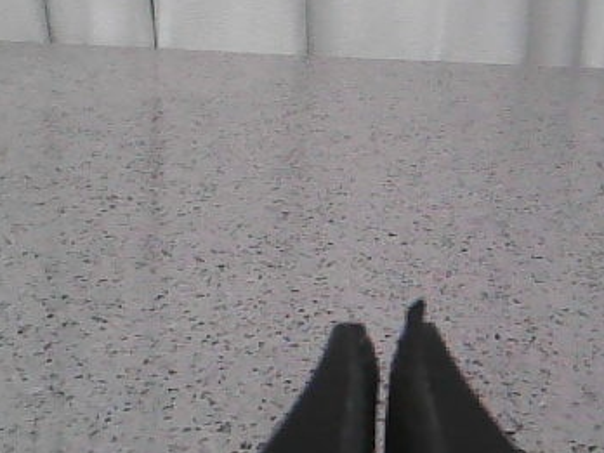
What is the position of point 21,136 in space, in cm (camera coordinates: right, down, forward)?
(-14.4, -4.8, 45.9)

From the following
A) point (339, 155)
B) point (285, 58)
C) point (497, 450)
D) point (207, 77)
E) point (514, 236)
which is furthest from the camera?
point (285, 58)

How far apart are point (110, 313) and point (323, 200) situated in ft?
0.386

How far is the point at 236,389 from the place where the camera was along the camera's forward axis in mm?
271

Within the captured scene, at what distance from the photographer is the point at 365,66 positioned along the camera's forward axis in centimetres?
57.8

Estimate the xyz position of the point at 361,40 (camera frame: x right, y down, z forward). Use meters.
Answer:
(0.043, -0.135, 0.613)

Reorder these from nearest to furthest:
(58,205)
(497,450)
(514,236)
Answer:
(497,450), (514,236), (58,205)

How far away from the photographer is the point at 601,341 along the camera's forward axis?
29.2 cm

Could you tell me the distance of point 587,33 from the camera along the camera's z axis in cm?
59.6

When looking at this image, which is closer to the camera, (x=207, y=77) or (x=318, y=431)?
(x=318, y=431)

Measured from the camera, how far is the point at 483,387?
27.0 cm

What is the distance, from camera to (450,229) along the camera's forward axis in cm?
36.5

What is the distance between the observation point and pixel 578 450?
246 mm

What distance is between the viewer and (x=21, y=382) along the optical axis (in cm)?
27.6

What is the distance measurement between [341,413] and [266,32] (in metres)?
0.532

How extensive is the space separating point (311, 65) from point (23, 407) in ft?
1.188

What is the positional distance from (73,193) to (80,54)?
0.225 metres

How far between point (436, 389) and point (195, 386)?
0.188m

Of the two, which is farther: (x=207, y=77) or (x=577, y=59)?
(x=577, y=59)

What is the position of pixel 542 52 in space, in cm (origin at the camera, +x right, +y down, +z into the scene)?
(17.7, -12.8, 61.1)

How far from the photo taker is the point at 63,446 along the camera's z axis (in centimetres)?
25.1

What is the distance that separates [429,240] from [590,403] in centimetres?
11.2

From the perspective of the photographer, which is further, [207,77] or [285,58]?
[285,58]
